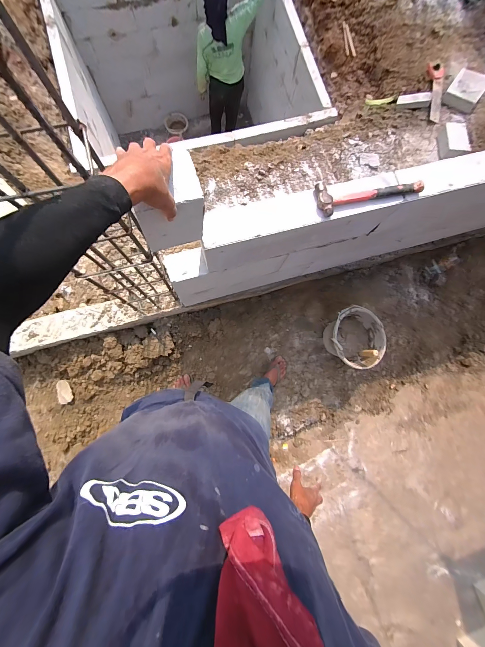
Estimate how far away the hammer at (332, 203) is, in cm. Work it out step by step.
Edge pixels: (313, 193), (421, 191)
Physical size across the view: about 29.6 cm
Apparent size = sqrt((421 - 313)^2 + (193 - 191)^2) = 108 px
Focal length: about 250 px
Distance from the camera = focal length * physical size / apparent size = 250 * 29.6 / 108 = 68.5 cm
